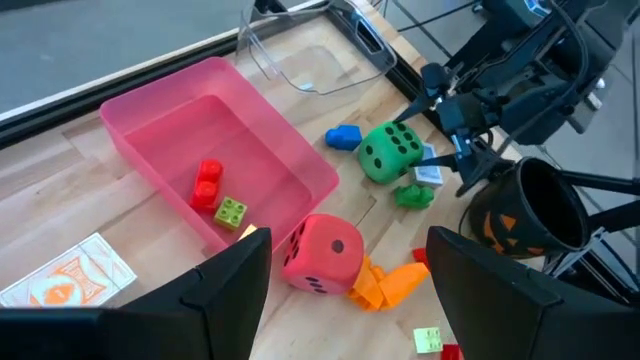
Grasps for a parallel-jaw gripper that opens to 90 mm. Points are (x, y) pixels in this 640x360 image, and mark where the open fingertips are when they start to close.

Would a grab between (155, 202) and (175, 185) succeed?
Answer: Yes

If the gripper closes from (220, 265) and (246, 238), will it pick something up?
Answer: No

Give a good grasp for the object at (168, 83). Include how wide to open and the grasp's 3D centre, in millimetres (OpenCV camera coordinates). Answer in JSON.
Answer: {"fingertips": [[133, 188], [164, 165]], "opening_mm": 45, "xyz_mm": [-204, -7, 380]}

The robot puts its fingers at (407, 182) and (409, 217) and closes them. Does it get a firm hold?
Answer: No

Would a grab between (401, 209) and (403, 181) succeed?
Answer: No

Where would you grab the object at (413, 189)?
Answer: [[411, 182], [414, 218]]

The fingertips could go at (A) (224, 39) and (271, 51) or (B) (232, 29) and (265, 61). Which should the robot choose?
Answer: A

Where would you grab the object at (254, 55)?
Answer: [[231, 51], [272, 55]]

